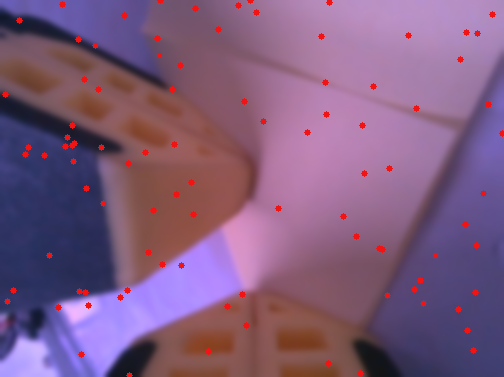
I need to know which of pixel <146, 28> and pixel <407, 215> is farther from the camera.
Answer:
Pixel <146, 28>
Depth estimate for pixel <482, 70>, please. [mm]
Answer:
51 millimeters
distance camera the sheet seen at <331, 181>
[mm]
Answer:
71 millimeters
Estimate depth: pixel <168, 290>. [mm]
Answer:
128 millimeters
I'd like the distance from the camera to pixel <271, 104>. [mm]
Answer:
78 millimeters
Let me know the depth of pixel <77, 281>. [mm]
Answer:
67 millimeters
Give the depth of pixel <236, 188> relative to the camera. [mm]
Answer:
81 millimeters
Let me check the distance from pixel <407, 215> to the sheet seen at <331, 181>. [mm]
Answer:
18 millimeters
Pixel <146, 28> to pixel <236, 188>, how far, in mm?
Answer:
71 millimeters
